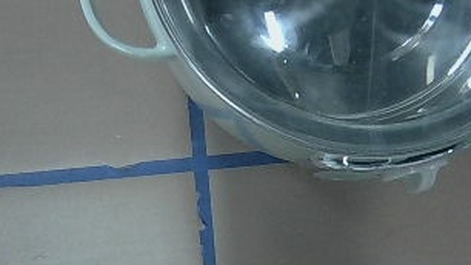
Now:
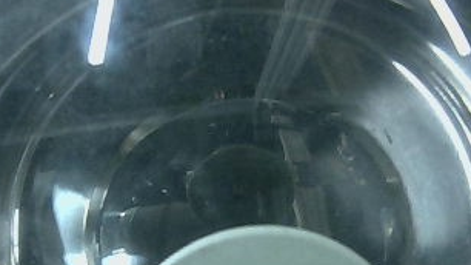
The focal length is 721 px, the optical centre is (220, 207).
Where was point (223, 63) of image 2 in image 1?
out of view
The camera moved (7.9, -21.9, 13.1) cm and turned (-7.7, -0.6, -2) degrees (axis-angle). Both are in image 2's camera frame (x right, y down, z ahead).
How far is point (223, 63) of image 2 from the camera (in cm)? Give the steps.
Match in image 1: out of view, so can't triangulate
Estimated depth ≈ 26.0 cm
